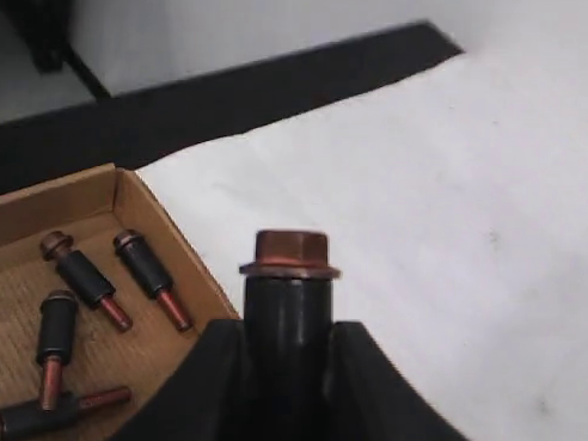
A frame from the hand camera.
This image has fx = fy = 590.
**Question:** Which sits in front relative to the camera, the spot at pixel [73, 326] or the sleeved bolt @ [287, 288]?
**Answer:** The sleeved bolt @ [287, 288].

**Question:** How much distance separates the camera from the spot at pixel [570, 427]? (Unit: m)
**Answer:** 0.446m.

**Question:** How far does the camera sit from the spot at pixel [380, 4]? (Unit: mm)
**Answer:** 771mm.

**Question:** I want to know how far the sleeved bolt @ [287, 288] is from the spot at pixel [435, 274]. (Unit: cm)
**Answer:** 40.2cm.

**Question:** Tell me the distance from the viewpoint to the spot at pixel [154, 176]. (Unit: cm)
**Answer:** 45.1cm.

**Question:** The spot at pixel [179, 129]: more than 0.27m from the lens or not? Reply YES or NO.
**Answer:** YES.

